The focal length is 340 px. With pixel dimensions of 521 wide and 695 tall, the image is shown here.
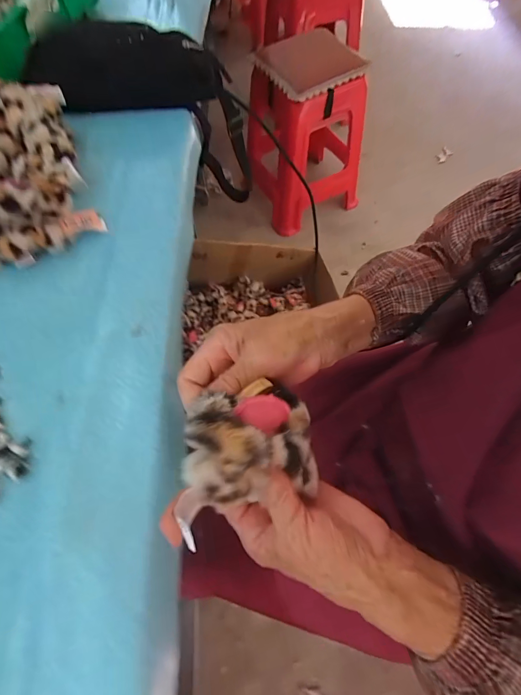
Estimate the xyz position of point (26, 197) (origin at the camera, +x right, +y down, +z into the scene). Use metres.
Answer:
(-0.234, -0.150, 0.342)

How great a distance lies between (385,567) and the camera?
208 mm

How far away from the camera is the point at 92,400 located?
0.298 m

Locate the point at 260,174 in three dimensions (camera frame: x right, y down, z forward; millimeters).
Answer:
(1, -711, 1406)

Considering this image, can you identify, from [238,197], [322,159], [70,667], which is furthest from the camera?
[322,159]

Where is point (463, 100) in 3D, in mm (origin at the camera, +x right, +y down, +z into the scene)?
(1036, -1262, 1746)

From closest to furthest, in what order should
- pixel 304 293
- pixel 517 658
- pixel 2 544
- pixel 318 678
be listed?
pixel 517 658 → pixel 2 544 → pixel 318 678 → pixel 304 293

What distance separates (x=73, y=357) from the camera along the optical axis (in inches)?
12.43

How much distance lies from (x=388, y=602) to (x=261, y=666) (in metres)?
0.848

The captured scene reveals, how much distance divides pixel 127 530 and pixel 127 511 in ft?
0.043

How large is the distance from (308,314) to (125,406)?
0.576 ft

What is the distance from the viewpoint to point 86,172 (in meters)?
0.427

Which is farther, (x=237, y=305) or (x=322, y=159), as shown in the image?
(x=322, y=159)

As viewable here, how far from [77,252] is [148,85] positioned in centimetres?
28.7

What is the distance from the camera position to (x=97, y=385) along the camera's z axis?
303mm

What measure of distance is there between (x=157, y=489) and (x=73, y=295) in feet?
0.719

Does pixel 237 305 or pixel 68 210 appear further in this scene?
pixel 237 305

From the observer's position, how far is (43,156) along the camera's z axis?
0.384 metres

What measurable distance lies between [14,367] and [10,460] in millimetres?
92

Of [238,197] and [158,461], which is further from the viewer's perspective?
[238,197]

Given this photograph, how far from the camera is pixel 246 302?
1.049m

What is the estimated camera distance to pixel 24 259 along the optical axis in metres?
0.362

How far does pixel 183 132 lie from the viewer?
50.8cm
